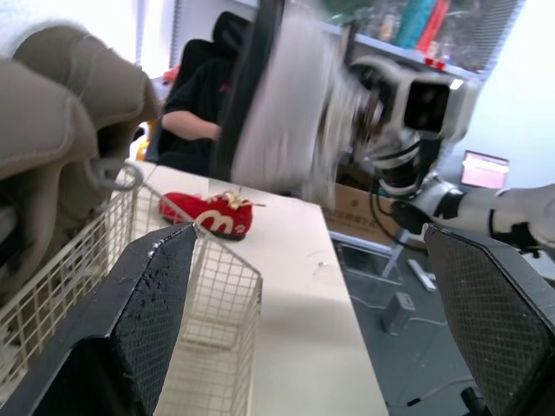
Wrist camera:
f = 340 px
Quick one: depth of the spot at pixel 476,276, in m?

~0.08 meters

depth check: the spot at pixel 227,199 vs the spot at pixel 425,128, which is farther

The spot at pixel 227,199

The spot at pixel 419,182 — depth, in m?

~0.38 meters

